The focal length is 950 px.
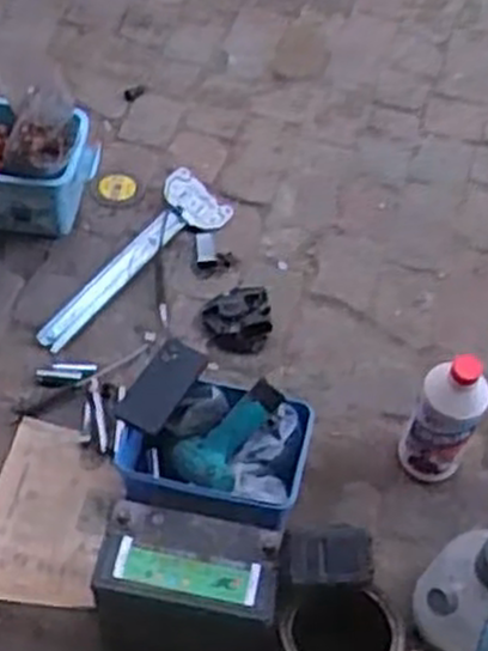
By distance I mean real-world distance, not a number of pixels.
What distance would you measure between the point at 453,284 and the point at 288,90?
1.810 ft

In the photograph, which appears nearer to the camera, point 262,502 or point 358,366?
point 262,502

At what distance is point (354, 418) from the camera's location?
1525 millimetres

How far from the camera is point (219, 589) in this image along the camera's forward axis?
3.752ft

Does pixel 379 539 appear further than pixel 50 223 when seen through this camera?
No

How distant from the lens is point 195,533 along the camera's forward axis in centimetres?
118.9

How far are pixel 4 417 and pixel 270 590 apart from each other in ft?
1.84

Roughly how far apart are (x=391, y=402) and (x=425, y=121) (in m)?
0.66

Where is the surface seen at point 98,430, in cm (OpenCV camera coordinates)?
(-22.4, 16.2, 147.0)

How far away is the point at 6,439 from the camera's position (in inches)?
58.49

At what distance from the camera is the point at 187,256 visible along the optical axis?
1.68 metres

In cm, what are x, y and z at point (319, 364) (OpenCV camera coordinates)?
(12.4, 6.4, 154.9)

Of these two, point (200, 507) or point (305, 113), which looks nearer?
point (200, 507)

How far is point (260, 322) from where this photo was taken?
1558 millimetres

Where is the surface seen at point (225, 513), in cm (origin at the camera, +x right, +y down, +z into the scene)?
(-2.4, 24.5, 123.0)

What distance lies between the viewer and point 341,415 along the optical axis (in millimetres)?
1532

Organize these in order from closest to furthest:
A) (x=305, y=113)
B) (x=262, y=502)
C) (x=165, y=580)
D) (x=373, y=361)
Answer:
(x=165, y=580) → (x=262, y=502) → (x=373, y=361) → (x=305, y=113)

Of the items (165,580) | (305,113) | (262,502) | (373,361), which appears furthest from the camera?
(305,113)

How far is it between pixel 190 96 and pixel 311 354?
26.16 inches

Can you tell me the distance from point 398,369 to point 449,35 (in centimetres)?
88.6

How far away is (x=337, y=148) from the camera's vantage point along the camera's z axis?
1864 millimetres

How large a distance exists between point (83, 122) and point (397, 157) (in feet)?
1.99

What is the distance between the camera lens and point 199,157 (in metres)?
1.81
